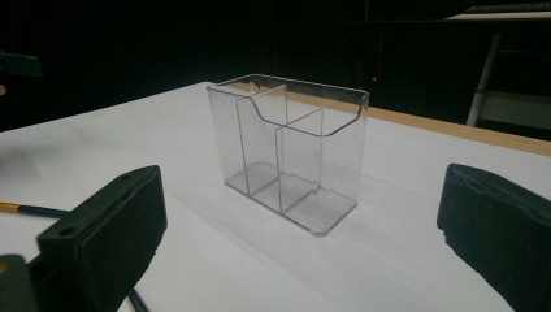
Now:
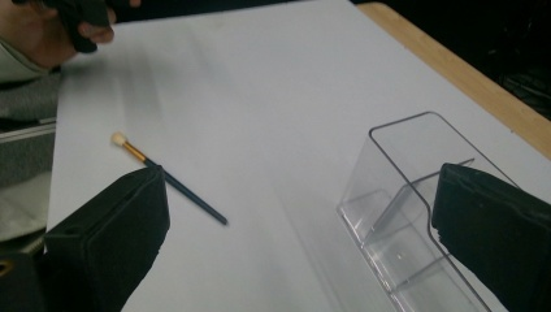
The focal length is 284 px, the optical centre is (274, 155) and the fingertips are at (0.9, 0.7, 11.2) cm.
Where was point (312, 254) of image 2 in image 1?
[208, 217]
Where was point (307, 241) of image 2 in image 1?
[202, 211]
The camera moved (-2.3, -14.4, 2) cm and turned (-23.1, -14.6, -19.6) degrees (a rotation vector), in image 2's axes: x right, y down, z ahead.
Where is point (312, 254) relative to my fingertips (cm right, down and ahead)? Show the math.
In image 1: (208, 217)
Lens distortion: small
With the camera's turn undone = (208, 217) rotated by (23.1, 14.6, 19.6) degrees = (284, 89)
Parallax in y = 89 - 254 = -165 px
Pixels from centre = 89 - 155 = -66 px
Depth = (focal length · move down - pixels from centre · move ahead) / parallax = (284 · (-14.4) - (-66) · 2) / (-165) = (-4089.6 - (-132)) / (-165) = -3957.6 / (-165) = 24.0 cm
Right of the camera = (x - centre x) · depth / focal length = (312 - 274) · 24.0 / 284 = 3.2 cm
Down from the camera = (y - centre y) · depth / focal length = (254 - 155) · 24.0 / 284 = 8.4 cm
Offset = (right, down, depth) - fingertips = (3.2, 8.4, 24.0) - (0.9, 0.7, 11.2) = (2.3, 7.7, 12.8) cm
Would closing now pinch that exact spot? no
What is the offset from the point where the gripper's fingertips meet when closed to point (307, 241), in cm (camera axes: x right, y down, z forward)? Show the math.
In image 1: (202, 211)
Lens distortion: small
With the camera's turn undone = (202, 211) rotated by (23.1, 14.6, 19.6) degrees = (280, 82)
Parallax in y = 82 - 241 = -159 px
Pixels from centre = 82 - 155 = -73 px
Depth = (focal length · move down - pixels from centre · move ahead) / parallax = (284 · (-14.4) - (-73) · 2) / (-159) = (-4089.6 - (-146)) / (-159) = -3943.6 / (-159) = 24.8 cm
Right of the camera = (x - centre x) · depth / focal length = (307 - 274) · 24.8 / 284 = 2.9 cm
Down from the camera = (y - centre y) · depth / focal length = (241 - 155) · 24.8 / 284 = 7.5 cm
Offset = (right, down, depth) - fingertips = (2.9, 7.5, 24.8) - (0.9, 0.7, 11.2) = (2.0, 6.8, 13.6) cm
Would closing now pinch that exact spot? no
